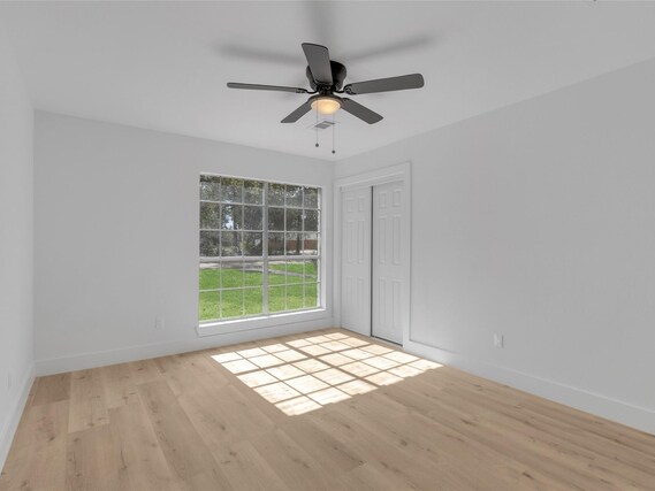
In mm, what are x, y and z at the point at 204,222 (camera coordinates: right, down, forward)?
(-1563, -290, 4577)

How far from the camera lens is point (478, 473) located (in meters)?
2.04

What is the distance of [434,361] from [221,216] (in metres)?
3.14

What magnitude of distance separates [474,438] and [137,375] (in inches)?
121

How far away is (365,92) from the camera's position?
2386 millimetres

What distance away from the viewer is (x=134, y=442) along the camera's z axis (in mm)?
2375

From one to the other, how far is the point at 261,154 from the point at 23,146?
2.49 metres

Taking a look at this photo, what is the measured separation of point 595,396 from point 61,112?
5340mm

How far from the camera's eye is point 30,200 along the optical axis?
11.0 feet

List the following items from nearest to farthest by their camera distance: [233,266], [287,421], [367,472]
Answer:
[367,472]
[287,421]
[233,266]

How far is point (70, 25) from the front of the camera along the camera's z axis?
7.08 ft

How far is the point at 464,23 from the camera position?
2.10 meters

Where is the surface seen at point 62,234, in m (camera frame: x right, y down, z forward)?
(-2.65, -0.11, 3.62)

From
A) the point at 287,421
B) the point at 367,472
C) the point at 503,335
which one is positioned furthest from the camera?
the point at 503,335

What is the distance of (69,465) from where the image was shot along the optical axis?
214 centimetres

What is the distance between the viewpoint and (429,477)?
2003 mm

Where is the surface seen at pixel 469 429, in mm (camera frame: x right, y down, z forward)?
(998, 1299, 2520)

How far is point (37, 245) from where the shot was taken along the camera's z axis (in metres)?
3.51

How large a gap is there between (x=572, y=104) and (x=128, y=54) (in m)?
3.35

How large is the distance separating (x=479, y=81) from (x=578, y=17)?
0.83m

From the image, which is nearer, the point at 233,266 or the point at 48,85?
the point at 48,85

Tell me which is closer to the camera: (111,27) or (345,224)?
(111,27)

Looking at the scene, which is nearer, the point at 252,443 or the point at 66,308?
the point at 252,443
